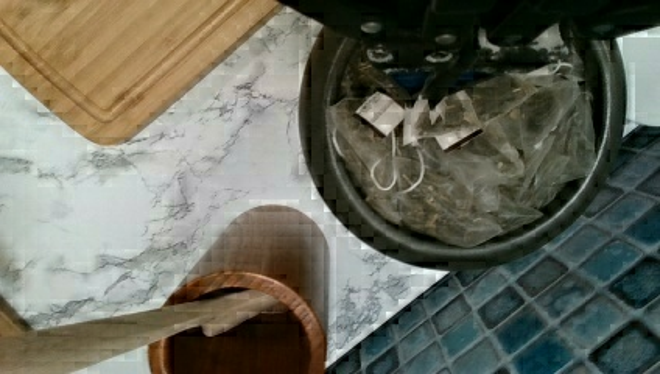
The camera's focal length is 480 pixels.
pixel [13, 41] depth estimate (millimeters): 337
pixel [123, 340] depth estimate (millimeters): 172
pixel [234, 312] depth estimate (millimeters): 259
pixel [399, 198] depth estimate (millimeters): 230
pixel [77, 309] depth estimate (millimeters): 391
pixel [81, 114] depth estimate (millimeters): 345
